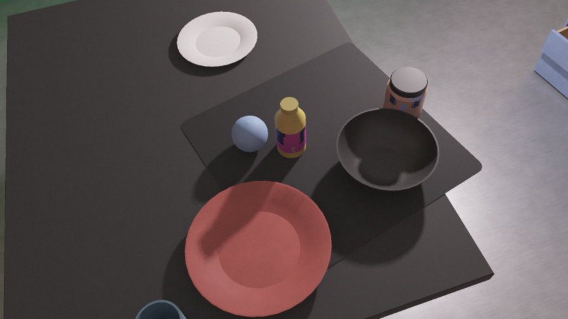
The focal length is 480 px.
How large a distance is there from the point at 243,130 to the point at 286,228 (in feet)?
0.627

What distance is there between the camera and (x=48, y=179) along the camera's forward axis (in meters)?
0.881

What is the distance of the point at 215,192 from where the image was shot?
2.785ft

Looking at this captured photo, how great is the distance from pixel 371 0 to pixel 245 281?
1764 millimetres

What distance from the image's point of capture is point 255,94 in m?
0.975

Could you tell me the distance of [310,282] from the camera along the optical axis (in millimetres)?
725

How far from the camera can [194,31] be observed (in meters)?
1.082

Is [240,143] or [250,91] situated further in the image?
[250,91]

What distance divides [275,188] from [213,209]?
0.111 meters

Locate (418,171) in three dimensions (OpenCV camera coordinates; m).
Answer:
(0.236, 0.021, 0.833)

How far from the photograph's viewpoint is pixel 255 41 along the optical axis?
104.7cm

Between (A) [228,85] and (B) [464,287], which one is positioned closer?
(B) [464,287]

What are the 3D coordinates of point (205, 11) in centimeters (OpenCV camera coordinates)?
(-18.9, -35.5, 113.7)

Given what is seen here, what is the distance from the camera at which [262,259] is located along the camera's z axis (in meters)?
0.767

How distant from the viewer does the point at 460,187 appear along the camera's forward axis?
1.601 m

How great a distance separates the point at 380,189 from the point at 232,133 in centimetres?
28.1

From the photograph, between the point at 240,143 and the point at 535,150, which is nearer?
the point at 240,143
